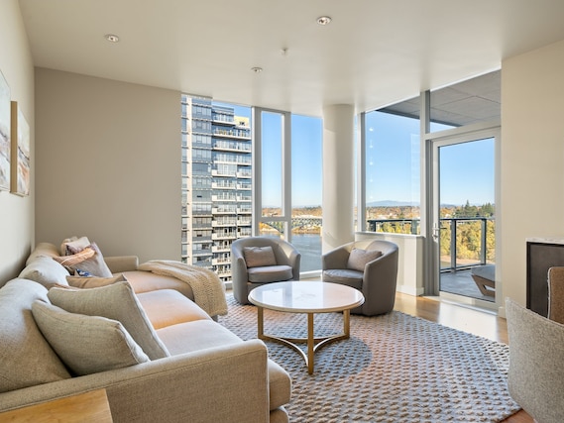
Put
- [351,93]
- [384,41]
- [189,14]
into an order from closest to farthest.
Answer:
[189,14] → [384,41] → [351,93]

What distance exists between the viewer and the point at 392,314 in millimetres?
3937

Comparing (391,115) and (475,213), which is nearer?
(475,213)

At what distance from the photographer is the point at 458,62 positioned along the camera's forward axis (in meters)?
3.81

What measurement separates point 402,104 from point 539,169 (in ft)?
7.40

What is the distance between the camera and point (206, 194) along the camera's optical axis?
16.7ft

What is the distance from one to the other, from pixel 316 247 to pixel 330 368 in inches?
135

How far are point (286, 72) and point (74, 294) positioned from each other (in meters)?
3.36

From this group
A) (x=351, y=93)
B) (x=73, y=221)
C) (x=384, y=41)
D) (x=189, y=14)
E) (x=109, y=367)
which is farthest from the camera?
(x=351, y=93)

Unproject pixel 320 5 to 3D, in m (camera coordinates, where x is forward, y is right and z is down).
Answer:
(2.69, 0.29, -1.54)

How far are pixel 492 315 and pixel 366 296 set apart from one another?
1.43 metres

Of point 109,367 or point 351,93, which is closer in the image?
point 109,367

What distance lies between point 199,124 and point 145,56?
5.07 ft

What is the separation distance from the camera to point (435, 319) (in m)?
3.83

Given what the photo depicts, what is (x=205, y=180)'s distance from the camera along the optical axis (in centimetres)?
507

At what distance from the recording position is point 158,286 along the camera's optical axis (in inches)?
125

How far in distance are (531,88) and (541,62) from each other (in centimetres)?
23

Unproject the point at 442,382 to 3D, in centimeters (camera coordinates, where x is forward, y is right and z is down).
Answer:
(241, 106, 113)

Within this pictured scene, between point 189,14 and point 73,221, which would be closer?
point 189,14

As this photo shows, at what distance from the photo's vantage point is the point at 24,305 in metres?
1.36

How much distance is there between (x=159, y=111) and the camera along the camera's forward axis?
14.5ft

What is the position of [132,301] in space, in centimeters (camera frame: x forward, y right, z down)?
(136, -58, 35)

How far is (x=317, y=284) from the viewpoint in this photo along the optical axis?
3.41 metres
